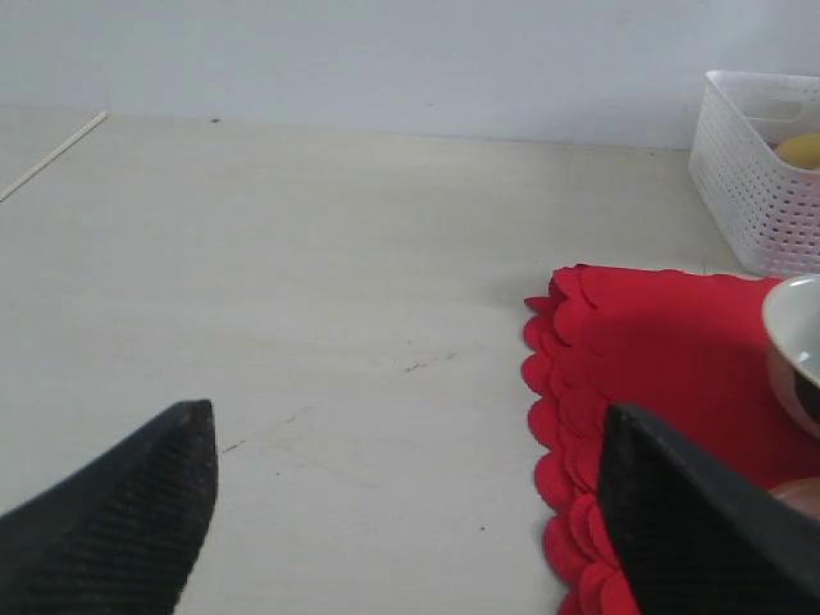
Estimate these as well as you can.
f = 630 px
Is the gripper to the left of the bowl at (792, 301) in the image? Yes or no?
yes
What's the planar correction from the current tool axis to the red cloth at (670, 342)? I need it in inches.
The in-plane displacement from the gripper axis to the red cloth at (670, 342) amounts to 6.0 inches right and 3.7 inches down.
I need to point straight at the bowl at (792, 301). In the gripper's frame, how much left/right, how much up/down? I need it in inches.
In the gripper's own frame, pointing the fingers straight at the bowl at (792, 301) calls for a shift of 8.1 inches right and 2.3 inches down.
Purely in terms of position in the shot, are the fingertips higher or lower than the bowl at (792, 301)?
In the shot, the fingertips appear lower than the bowl at (792, 301).
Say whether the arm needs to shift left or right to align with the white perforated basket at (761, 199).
Right for the white perforated basket at (761, 199).
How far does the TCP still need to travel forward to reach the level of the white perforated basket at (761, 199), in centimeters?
Around 30.9 centimeters forward.
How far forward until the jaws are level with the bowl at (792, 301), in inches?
About 8.5 inches along the axis.
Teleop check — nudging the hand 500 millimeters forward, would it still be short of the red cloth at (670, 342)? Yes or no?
no
